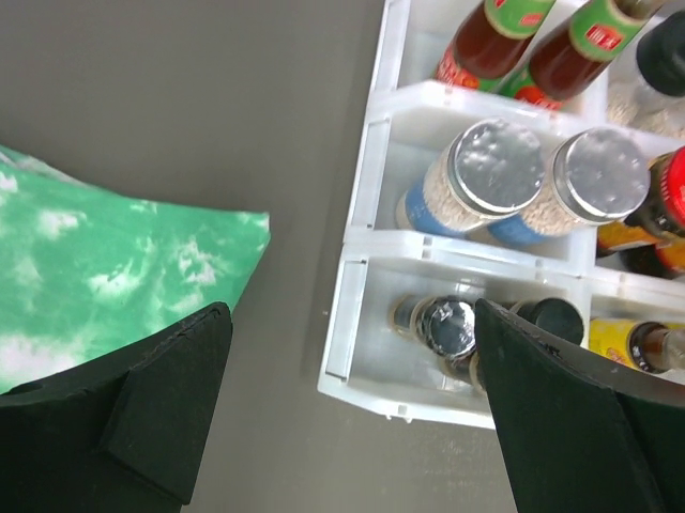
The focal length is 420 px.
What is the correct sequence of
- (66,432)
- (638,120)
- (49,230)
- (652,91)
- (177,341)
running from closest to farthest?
1. (66,432)
2. (177,341)
3. (49,230)
4. (652,91)
5. (638,120)

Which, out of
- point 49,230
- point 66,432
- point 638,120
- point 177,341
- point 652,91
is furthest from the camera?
point 638,120

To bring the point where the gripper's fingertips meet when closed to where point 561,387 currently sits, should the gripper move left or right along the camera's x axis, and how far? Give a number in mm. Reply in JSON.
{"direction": "right", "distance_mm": 43}

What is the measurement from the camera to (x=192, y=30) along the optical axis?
383 mm

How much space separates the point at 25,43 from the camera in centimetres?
36.1

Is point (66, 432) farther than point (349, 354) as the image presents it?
No

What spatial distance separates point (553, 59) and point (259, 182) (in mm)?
254

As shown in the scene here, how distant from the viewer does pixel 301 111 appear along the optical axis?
1.271ft

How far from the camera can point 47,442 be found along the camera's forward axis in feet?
0.202

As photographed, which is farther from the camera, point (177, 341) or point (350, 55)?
point (350, 55)

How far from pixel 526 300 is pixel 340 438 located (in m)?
0.189

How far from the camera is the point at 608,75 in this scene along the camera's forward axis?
34.9 cm

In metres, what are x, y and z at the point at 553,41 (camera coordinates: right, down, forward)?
(0.152, -0.160, 0.305)

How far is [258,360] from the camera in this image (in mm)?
352

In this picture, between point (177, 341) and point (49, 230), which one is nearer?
point (177, 341)

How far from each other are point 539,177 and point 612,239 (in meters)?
0.151

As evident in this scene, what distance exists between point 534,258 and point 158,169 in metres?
0.319

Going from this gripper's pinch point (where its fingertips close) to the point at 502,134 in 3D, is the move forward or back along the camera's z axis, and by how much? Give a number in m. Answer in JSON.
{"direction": "forward", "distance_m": 0.093}

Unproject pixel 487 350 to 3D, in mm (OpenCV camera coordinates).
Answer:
(45, 30, 134)

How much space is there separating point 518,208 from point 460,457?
24.0 centimetres

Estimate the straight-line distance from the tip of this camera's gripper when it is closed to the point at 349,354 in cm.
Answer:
18.4

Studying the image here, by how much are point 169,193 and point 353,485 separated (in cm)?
29.4

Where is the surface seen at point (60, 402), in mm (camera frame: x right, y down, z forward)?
(-45, 23, 64)

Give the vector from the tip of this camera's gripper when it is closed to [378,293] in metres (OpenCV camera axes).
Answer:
(0.026, 0.013, 0.223)

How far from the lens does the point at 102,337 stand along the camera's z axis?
0.315 meters

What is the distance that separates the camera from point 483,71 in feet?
1.035

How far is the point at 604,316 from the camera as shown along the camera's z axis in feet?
1.190
